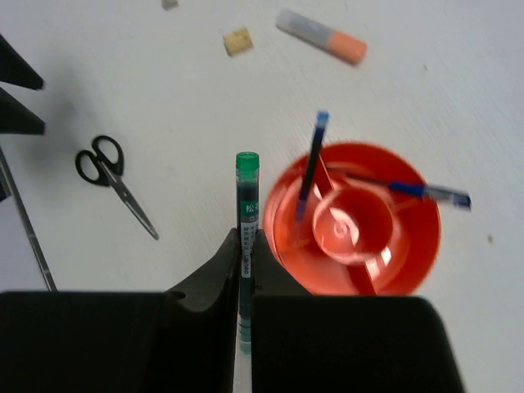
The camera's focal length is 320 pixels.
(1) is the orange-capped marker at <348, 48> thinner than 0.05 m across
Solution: Yes.
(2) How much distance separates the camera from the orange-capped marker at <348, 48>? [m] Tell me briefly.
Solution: That's 0.375 m.
